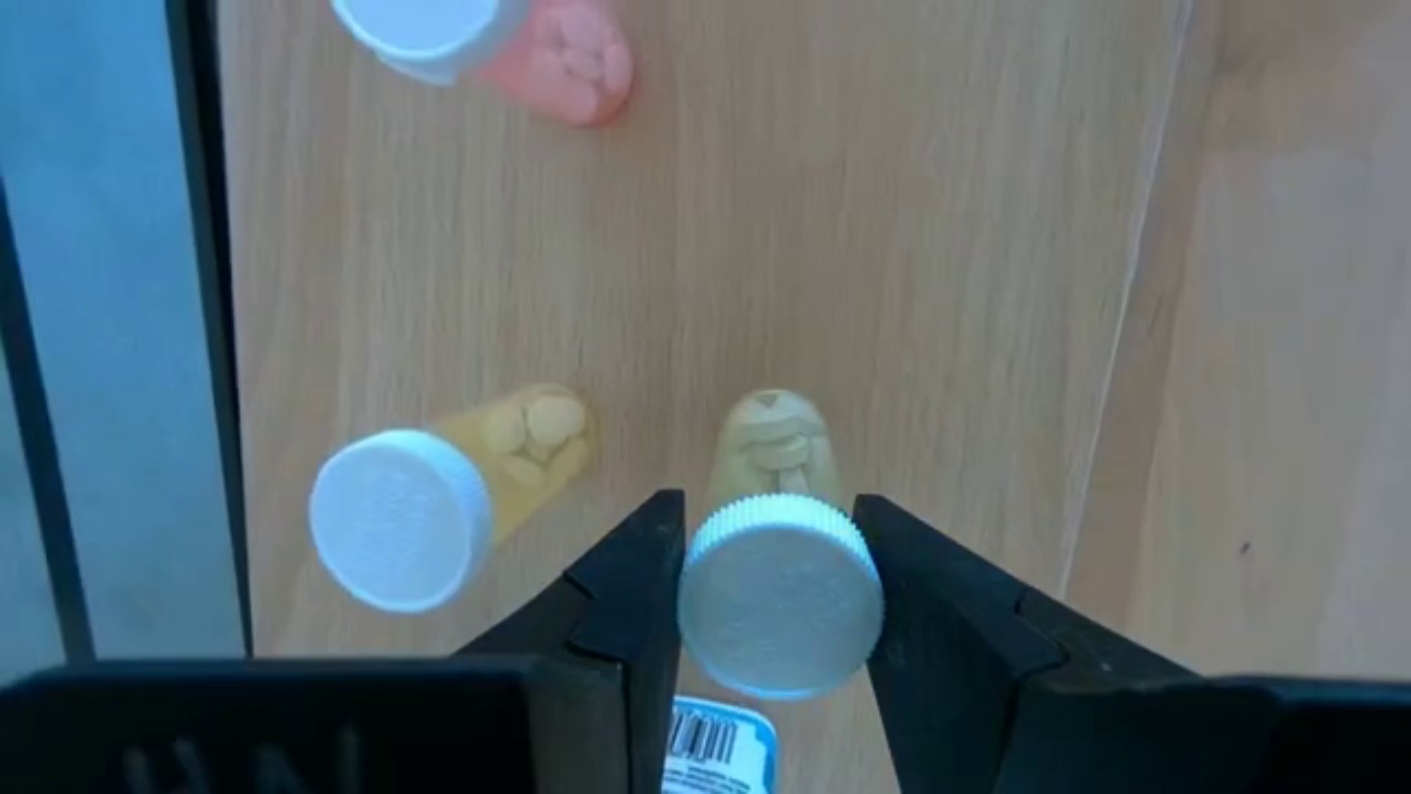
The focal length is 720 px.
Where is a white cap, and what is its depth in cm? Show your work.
Position in the image: (781, 583)
Edges: (781, 495), (781, 698)
Apparent size = 698 - 495 = 203 px
Actual size ≈ 2.4 cm
Depth = focal length * actual size / apparent size = 720 * 2.4 / 203 = 8.5 cm
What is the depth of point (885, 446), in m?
0.158
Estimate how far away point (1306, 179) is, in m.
0.169
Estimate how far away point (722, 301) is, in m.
0.159
